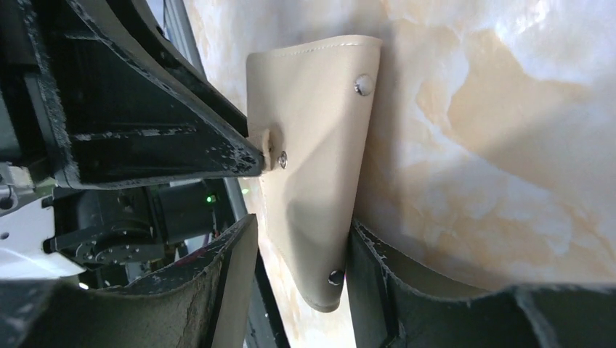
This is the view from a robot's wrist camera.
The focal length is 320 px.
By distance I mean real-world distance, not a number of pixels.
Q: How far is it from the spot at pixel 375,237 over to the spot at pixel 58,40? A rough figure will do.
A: About 133 millimetres.
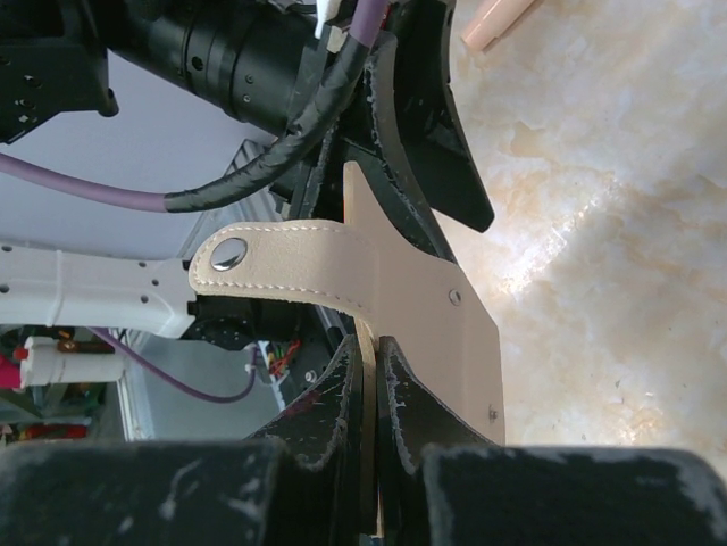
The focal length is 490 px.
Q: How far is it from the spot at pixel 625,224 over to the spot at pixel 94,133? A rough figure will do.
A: About 649 millimetres.
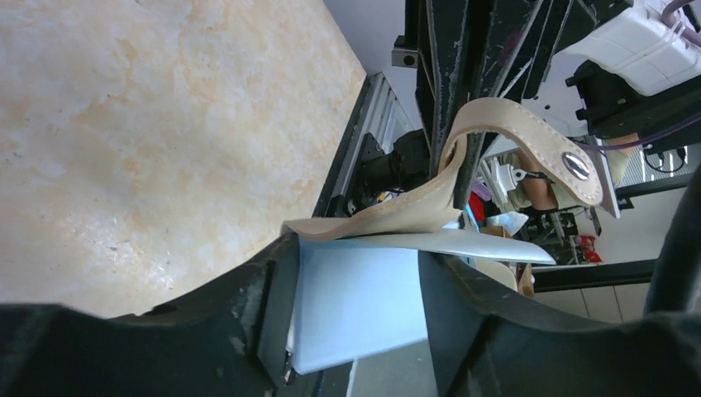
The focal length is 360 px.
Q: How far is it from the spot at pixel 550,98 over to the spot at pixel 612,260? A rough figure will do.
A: About 5114 millimetres.
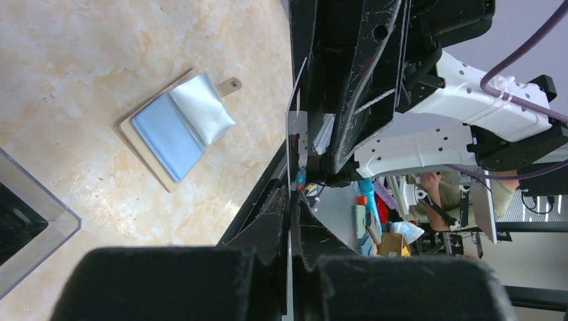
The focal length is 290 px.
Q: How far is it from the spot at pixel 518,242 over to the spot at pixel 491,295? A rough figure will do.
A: About 5830 millimetres.
